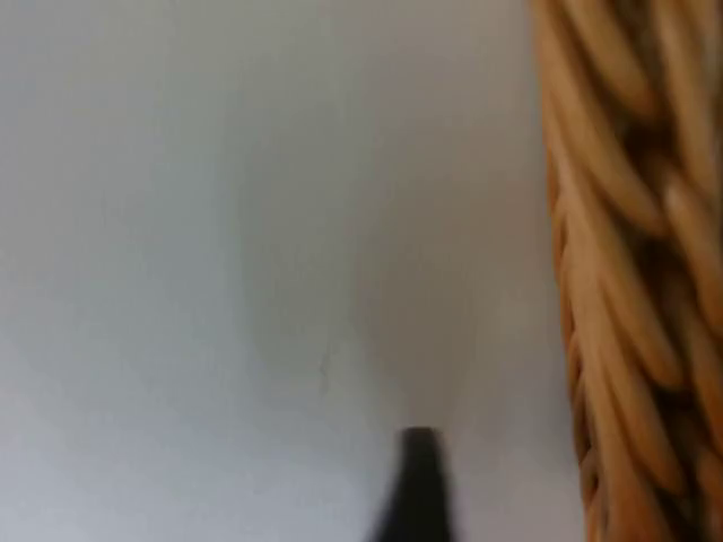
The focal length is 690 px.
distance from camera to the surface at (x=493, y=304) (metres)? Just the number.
0.147

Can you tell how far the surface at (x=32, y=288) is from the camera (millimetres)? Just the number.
133

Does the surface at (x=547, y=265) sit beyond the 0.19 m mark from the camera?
no

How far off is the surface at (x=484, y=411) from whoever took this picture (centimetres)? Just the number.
15.0

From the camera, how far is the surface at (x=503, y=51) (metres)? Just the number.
0.138

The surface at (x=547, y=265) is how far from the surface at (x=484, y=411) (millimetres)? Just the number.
34

